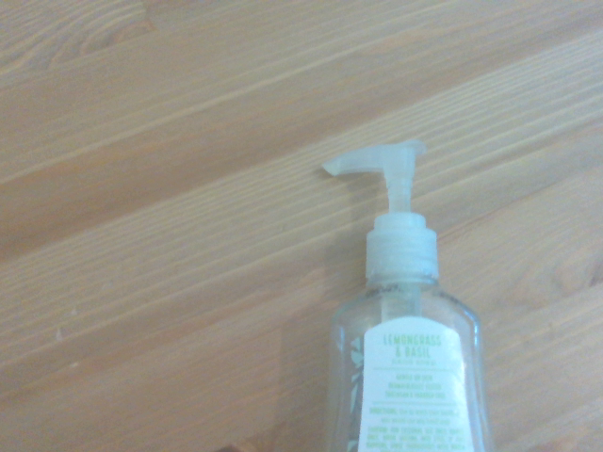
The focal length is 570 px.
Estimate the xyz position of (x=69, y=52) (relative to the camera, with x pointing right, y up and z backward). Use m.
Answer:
(-0.103, 0.081, -0.257)

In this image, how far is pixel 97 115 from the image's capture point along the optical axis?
0.251 m

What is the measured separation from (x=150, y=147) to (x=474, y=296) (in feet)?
0.492

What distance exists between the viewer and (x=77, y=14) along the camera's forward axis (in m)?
0.262

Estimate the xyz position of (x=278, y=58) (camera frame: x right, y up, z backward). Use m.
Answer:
(-0.009, 0.078, -0.257)

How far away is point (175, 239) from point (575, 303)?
0.539 feet

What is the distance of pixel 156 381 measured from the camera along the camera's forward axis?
0.732ft

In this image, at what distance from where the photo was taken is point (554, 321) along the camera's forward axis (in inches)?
9.03

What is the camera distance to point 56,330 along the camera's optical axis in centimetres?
22.8

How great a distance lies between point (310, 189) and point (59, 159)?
0.354 feet

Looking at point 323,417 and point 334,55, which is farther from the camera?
point 334,55

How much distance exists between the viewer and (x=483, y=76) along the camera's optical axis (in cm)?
25.5

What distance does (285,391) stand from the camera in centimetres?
22.2

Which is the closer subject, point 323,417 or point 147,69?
point 323,417

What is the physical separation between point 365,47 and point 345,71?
0.048ft

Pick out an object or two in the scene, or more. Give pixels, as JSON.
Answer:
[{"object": "sanitizer", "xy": [410, 358]}]

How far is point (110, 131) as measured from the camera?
24.9 centimetres
